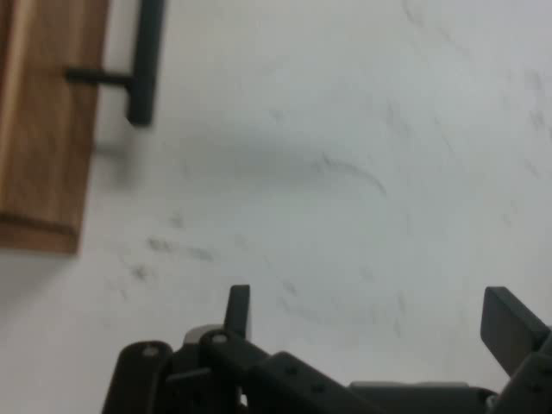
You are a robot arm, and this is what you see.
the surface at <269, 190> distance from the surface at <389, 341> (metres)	0.138
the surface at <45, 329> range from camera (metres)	0.367
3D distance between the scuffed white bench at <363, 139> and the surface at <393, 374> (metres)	0.170
